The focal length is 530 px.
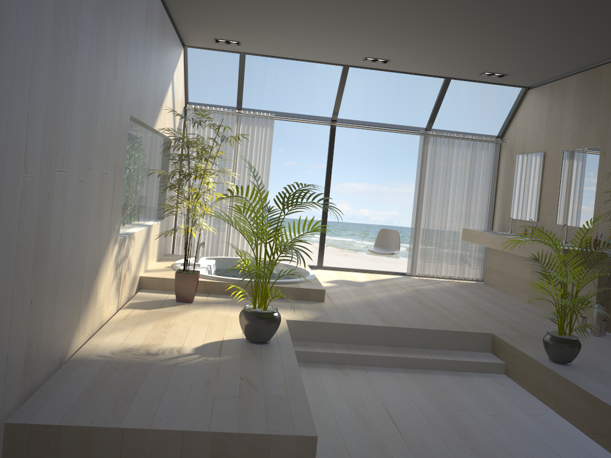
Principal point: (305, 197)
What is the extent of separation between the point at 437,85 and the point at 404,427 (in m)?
15.7

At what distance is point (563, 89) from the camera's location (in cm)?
628

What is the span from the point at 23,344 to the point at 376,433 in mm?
1952

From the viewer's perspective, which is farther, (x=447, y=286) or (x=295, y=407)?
(x=447, y=286)

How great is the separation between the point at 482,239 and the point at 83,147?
530 cm

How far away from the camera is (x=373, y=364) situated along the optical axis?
426cm

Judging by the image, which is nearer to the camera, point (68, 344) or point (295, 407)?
point (295, 407)

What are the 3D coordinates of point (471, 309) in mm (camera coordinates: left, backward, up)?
(-1768, -5620, -1197)

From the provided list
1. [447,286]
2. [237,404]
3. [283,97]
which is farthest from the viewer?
[283,97]

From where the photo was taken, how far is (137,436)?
2.31 metres

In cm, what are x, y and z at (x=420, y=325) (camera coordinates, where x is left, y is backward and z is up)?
(-103, -470, -114)

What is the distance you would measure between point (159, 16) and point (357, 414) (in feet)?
12.5

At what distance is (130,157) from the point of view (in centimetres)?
445

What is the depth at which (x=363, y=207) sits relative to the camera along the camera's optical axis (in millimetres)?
17813

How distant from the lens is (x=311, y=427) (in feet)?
8.11

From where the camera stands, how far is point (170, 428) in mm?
2336

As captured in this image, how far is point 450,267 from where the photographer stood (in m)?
7.59

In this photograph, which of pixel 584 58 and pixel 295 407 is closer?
pixel 295 407

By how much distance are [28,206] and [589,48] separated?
5.14 metres

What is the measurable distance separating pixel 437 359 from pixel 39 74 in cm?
353

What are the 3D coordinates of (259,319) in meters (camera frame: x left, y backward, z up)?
(0.32, -3.62, -0.84)

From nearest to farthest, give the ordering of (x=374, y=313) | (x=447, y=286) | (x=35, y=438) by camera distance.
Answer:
(x=35, y=438)
(x=374, y=313)
(x=447, y=286)

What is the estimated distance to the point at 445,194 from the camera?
7533 millimetres
